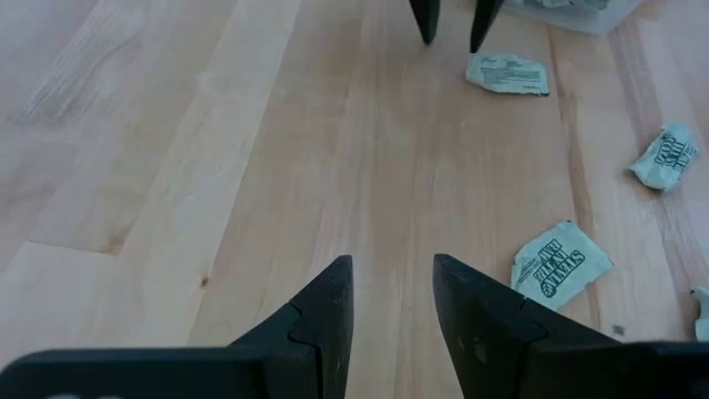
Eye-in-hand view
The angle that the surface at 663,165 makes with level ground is 4°.
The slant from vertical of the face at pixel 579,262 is 88°.
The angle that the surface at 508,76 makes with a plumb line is 87°.
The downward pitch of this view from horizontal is 63°.
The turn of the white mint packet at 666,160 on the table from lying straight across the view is 42°.
